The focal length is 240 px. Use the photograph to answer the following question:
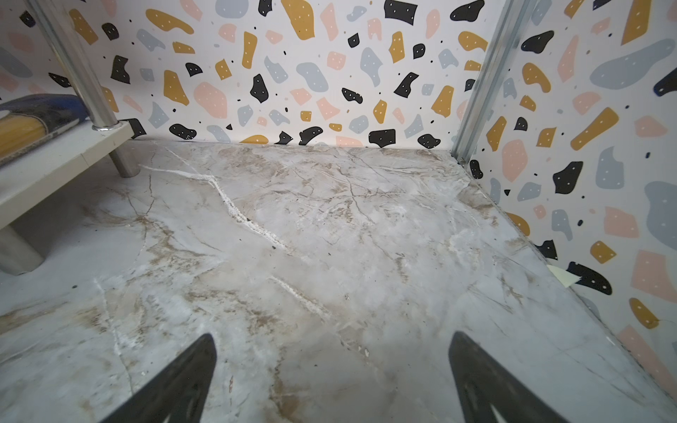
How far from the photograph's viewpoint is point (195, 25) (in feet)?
1.24

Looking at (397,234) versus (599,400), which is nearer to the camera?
(599,400)

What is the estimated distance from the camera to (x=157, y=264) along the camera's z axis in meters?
0.23

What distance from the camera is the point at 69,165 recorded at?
24.0 cm

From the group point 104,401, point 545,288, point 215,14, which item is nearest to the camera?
point 104,401

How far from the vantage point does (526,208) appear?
0.37 m

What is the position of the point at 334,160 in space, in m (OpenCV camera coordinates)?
(0.002, -0.079, 0.414)

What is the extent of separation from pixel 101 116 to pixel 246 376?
1.102ft

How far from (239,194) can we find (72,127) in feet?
0.70

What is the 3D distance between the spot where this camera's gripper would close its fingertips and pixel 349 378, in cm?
9.9

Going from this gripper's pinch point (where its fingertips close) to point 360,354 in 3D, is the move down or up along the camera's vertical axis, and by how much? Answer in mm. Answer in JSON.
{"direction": "down", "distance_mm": 53}

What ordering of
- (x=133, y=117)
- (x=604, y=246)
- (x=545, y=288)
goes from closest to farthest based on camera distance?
(x=545, y=288), (x=604, y=246), (x=133, y=117)

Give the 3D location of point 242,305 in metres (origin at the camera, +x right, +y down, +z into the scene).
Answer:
(-0.079, 0.078, 0.207)

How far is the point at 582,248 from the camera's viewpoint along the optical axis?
0.954 feet

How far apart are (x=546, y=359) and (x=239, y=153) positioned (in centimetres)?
44.7

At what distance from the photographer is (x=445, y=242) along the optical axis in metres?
0.28

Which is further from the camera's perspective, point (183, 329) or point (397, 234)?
point (397, 234)

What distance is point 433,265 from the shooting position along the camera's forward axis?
251 millimetres

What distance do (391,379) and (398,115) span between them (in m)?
0.42

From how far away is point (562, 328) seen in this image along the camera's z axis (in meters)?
0.21

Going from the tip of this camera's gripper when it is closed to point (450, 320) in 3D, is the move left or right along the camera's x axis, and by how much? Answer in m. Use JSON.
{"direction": "right", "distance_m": 0.103}

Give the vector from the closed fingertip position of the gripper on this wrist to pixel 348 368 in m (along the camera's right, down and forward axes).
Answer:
(0.012, 0.059, 0.080)

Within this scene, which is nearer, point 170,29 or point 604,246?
point 604,246

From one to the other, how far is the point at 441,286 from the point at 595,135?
0.26 meters

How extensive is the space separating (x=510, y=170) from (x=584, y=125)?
0.11 metres

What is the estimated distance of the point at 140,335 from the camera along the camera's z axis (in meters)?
0.18

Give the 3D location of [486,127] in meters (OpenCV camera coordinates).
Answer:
(0.294, -0.147, 0.455)
